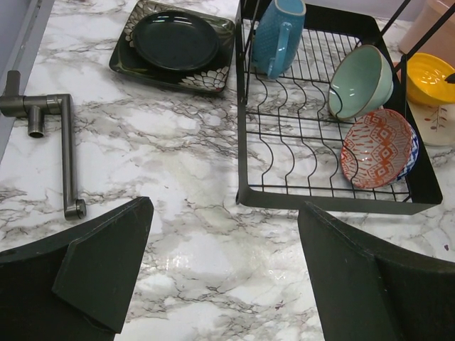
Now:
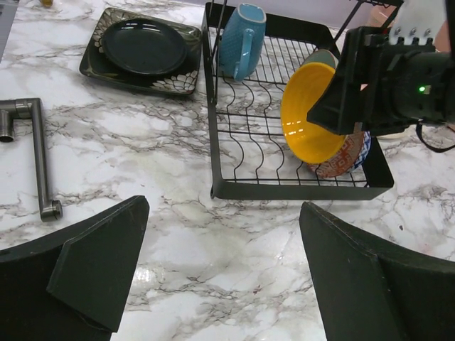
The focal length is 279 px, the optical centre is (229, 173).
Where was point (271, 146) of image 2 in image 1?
[304, 150]
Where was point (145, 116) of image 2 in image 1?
[172, 114]
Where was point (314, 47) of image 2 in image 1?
[357, 40]
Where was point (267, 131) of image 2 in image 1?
[300, 133]
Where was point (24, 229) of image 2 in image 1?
[49, 226]
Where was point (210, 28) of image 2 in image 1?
[245, 20]
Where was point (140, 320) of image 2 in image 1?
[156, 327]
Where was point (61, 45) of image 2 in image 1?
[93, 39]
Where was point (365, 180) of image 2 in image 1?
[407, 192]
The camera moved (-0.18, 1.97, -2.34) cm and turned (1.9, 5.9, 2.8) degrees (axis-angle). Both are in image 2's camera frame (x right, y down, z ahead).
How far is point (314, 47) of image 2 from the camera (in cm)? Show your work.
Same point in image 1: (357, 40)
Lens distortion: small
Corrected for the turn = (357, 40) rotated by (-1.9, -5.9, -2.8) degrees = (316, 51)
Disparity in y = 51 - 47 = 4 px, too small to triangulate
Depth: about 65.8 cm
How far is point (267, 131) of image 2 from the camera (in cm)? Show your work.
Same point in image 1: (300, 133)
Lens distortion: small
Corrected for the turn = (300, 133) rotated by (-1.9, -5.9, -2.8) degrees = (268, 140)
Disparity in y = 140 - 131 = 9 px, too small to triangulate
Depth: about 51.5 cm
